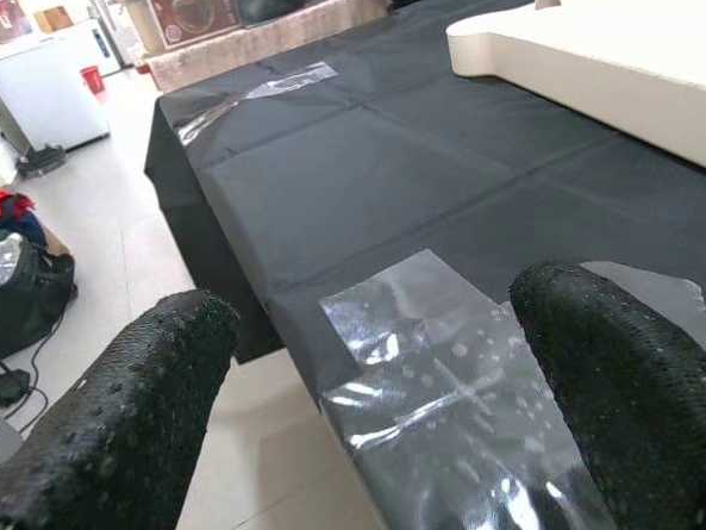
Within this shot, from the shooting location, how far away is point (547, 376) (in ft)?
0.319

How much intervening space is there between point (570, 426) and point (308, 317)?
0.119m

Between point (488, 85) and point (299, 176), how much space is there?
157 mm

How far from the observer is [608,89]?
25.5 cm

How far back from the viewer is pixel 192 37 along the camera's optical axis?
1060 mm

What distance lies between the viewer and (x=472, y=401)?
143 millimetres

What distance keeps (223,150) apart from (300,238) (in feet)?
0.552

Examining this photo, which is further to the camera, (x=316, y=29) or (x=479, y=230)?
(x=316, y=29)

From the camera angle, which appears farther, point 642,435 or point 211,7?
point 211,7

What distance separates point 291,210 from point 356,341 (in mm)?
115

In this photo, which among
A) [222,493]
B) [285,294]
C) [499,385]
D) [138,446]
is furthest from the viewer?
[222,493]

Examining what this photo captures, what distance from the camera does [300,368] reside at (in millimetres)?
175

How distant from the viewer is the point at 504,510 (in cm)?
11.6

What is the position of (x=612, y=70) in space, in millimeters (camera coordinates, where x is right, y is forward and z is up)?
(133, 250, 100)

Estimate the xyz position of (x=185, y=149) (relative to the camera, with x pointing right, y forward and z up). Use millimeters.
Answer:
(-146, 421, 101)

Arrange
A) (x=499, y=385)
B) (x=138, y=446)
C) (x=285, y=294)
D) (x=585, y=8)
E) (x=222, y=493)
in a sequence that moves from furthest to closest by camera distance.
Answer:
(x=222, y=493) → (x=585, y=8) → (x=285, y=294) → (x=499, y=385) → (x=138, y=446)

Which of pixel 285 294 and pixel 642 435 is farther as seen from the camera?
pixel 285 294

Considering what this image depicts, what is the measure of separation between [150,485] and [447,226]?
173 millimetres

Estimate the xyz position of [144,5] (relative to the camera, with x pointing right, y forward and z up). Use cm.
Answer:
(-43.7, 100.9, 54.5)

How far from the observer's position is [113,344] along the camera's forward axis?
0.074 m

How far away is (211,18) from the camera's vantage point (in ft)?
3.468

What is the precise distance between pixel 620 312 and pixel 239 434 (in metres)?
0.995

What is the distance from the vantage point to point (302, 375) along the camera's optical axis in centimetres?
17.3
